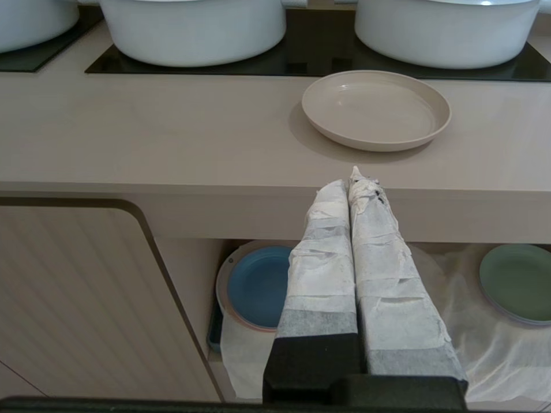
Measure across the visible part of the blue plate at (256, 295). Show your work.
True size ~ 16.7 cm
Opposite edges: (253, 324), (261, 249)
Size in the image = sqrt((261 - 253)**2 + (324 - 249)**2) = 75 px
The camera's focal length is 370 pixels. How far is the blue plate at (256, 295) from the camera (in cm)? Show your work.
Depth = focal length * true size / size in the image = 370 * 16.7 / 75 = 82.4 cm
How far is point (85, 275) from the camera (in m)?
0.51
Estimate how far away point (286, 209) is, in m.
0.43
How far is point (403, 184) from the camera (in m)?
0.41
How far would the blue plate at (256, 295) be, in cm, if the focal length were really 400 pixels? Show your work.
Depth = focal length * true size / size in the image = 400 * 16.7 / 75 = 89.1 cm
